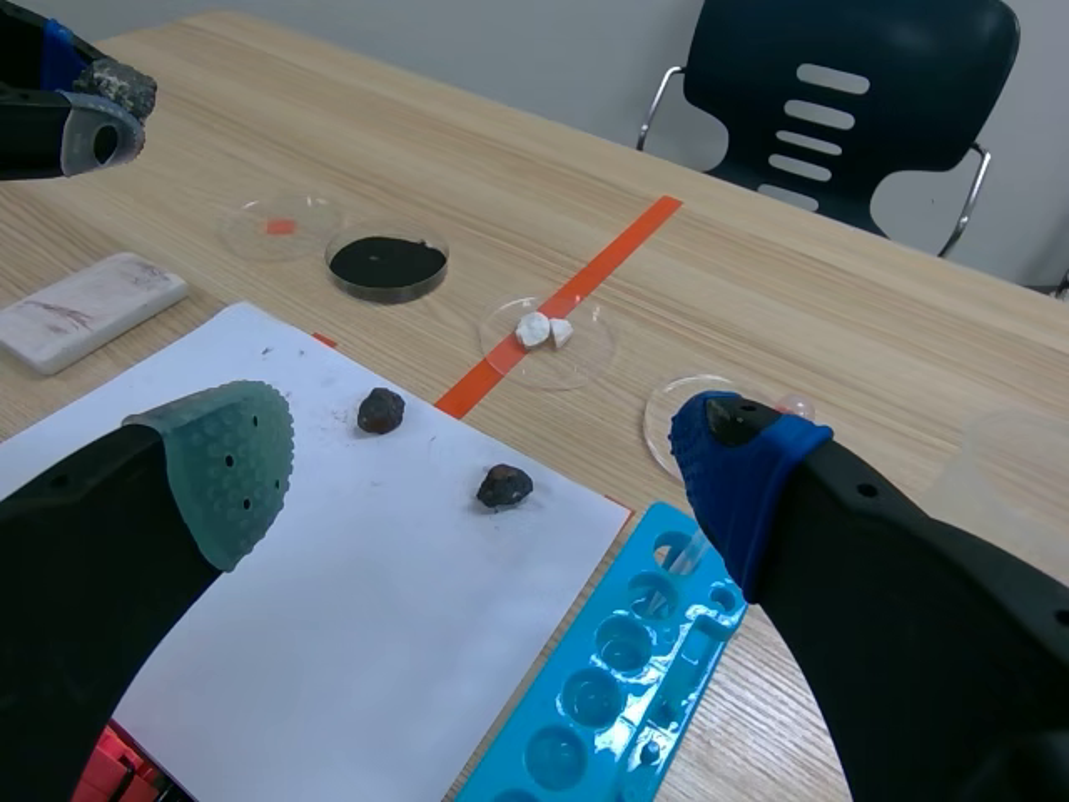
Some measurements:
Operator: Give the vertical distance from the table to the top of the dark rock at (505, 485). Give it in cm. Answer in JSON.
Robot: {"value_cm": 2}
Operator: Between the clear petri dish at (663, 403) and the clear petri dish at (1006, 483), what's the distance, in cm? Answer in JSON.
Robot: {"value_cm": 21}
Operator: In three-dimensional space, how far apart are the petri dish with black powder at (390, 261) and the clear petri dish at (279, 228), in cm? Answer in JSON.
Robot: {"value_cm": 10}
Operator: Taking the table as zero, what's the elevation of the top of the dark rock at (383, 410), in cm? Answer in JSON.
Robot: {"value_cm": 2}
